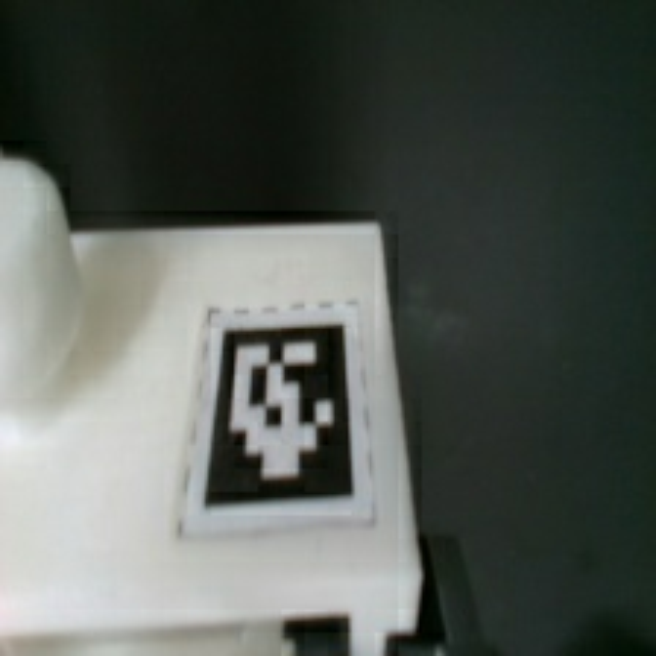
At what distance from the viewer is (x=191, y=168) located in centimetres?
12.9

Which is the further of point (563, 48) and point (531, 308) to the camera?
point (531, 308)

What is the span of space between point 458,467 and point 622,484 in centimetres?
6.1

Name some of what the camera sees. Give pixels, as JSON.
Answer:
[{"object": "tray", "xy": [279, 411]}, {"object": "rounded white knob", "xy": [24, 279]}]

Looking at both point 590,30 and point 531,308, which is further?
point 531,308

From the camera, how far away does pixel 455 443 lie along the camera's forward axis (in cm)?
16.6

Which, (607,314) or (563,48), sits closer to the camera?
(563,48)

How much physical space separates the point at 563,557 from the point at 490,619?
0.036 m

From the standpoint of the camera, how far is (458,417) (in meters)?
0.161

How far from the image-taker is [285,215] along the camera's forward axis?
13.4cm

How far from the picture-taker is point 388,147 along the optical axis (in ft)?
0.411

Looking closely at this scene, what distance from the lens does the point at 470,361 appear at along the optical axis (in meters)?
0.152

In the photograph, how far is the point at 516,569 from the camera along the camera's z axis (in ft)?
0.631

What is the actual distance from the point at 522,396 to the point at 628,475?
0.048 m

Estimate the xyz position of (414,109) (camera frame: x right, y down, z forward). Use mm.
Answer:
(21, -31, 121)

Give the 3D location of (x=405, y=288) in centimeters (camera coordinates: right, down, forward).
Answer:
(2.2, -0.6, 14.2)

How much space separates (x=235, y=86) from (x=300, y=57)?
1.8cm

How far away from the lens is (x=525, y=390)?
0.511 ft
